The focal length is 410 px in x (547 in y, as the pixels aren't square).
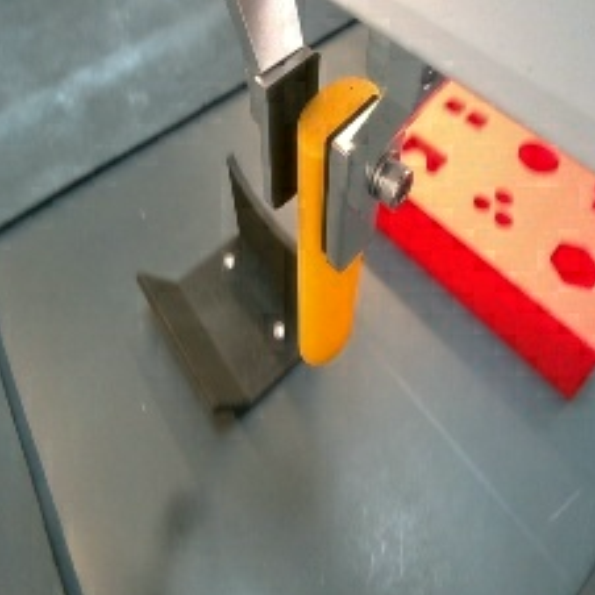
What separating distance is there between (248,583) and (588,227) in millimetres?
322

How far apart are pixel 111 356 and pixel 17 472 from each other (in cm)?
9.0

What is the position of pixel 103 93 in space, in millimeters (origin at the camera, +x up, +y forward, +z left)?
(173, 459, 218)

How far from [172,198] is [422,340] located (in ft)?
0.905

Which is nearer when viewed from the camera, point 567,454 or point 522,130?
point 567,454

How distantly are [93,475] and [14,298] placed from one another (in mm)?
172

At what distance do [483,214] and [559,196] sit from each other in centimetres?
6.8

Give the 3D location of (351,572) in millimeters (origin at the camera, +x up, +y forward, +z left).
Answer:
(-132, 263, -35)

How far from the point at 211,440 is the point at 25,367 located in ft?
0.576

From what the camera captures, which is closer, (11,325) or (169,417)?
(169,417)

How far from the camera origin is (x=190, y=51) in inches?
19.52

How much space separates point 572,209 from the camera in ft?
1.085

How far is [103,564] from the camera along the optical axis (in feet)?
0.894

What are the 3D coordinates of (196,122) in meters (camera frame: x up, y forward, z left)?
(0.160, 0.497, 0.123)

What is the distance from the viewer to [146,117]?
18.72 inches

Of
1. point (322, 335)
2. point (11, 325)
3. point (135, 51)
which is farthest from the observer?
point (135, 51)

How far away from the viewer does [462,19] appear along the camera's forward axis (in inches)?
2.55

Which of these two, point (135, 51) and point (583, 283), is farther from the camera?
point (135, 51)

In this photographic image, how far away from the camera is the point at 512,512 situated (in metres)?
0.275

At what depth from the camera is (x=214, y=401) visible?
0.285 meters

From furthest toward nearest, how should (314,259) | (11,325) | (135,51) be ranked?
1. (135,51)
2. (11,325)
3. (314,259)

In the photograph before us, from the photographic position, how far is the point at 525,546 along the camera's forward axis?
0.868 ft

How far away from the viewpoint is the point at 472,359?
329 mm
